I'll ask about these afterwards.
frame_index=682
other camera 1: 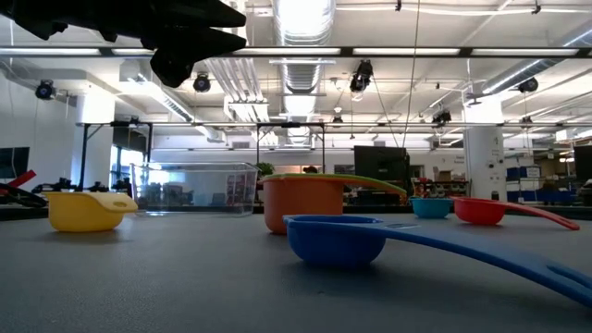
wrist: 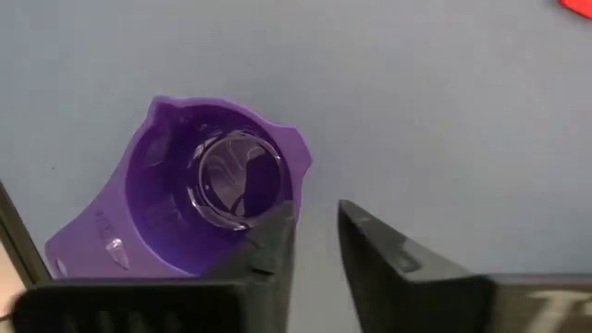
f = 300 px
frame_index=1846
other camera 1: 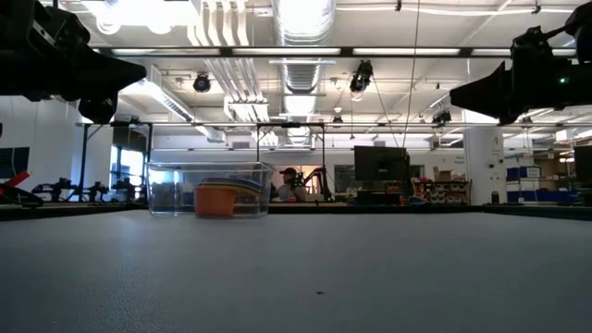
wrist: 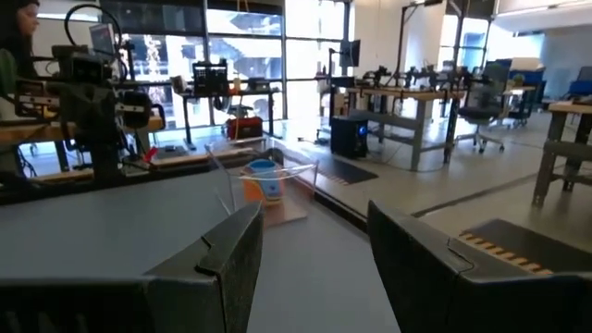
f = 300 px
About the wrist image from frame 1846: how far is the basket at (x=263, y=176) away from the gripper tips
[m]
0.404 m.
